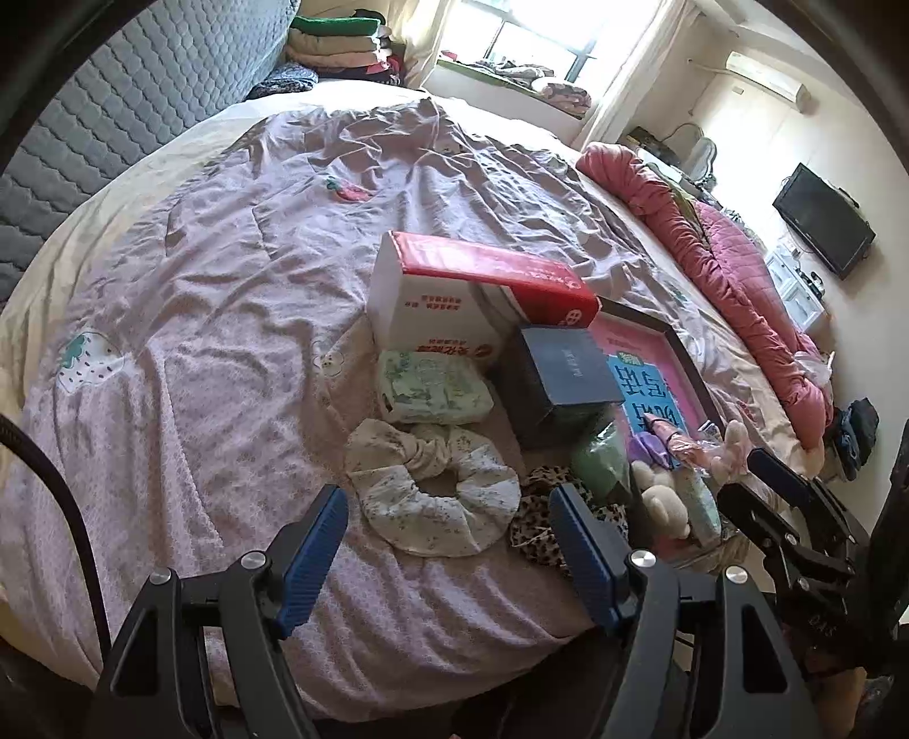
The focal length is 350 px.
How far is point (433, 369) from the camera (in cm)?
24.4
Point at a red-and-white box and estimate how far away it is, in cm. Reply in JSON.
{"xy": [446, 296], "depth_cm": 22.5}
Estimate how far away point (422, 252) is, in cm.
22.6
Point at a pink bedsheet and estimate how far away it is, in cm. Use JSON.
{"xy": [727, 275], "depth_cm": 72.3}
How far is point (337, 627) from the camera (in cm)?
14.6
